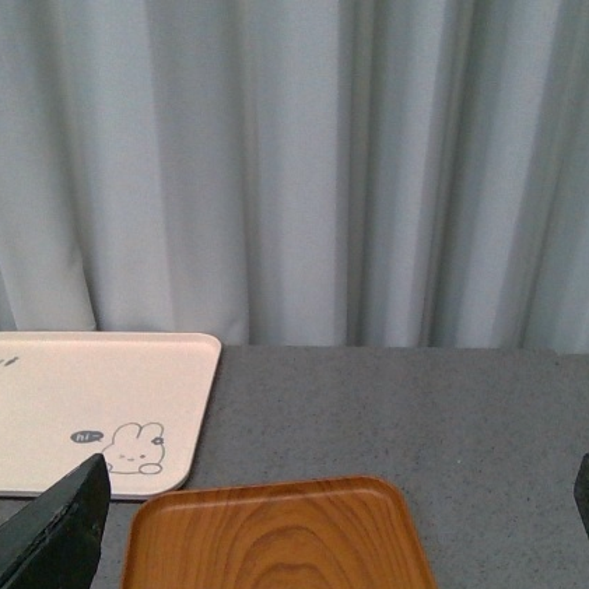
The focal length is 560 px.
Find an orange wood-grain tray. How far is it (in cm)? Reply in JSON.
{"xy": [304, 577], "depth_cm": 39.9}
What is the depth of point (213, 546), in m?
0.423
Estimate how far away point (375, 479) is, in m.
0.469
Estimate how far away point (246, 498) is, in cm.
46.2
